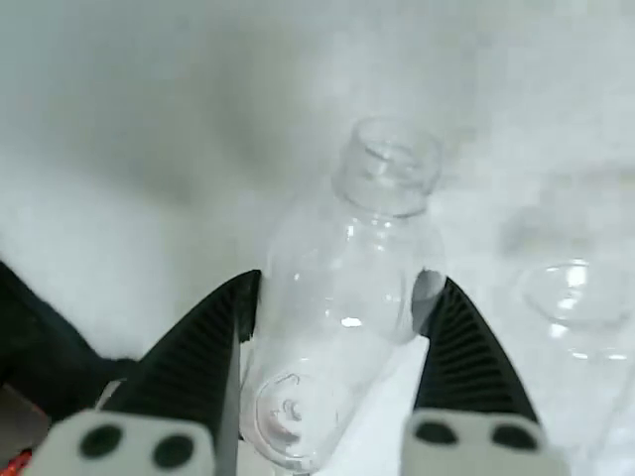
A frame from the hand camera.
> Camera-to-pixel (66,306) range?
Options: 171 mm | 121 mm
171 mm
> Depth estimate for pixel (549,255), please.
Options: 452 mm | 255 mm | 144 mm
144 mm
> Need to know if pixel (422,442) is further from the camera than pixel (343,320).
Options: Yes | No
No
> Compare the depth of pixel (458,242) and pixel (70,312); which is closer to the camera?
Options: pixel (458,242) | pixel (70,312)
pixel (458,242)
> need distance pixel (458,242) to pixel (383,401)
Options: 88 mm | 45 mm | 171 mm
88 mm
